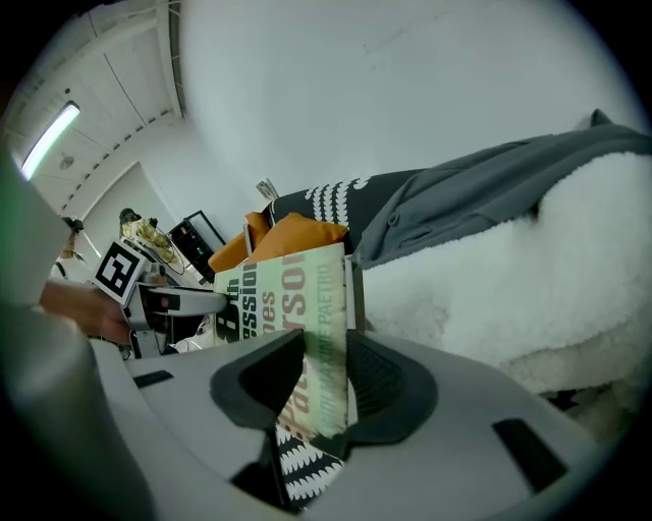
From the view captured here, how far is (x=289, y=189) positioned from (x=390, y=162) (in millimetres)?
587

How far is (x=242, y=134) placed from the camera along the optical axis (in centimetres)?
71.4

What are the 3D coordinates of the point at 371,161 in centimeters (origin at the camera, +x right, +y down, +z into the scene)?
(11.4, -26.3, 36.6)

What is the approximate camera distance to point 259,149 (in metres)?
0.691

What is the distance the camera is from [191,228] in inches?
69.29

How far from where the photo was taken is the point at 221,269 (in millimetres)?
988

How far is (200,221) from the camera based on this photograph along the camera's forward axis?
1.979 m

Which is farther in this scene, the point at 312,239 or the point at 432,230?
the point at 312,239

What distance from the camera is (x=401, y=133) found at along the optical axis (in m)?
0.263

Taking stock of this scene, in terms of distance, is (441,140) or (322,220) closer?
(441,140)

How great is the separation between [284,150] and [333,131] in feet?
0.988

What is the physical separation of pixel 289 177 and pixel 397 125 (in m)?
0.565

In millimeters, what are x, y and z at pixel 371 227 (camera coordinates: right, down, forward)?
(102, -76, 357)

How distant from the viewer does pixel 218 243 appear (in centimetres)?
224.0

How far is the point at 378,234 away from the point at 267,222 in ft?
3.062

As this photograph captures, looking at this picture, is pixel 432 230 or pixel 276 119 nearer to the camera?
pixel 432 230

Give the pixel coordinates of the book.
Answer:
(291,296)

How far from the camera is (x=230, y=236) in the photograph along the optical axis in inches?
97.44
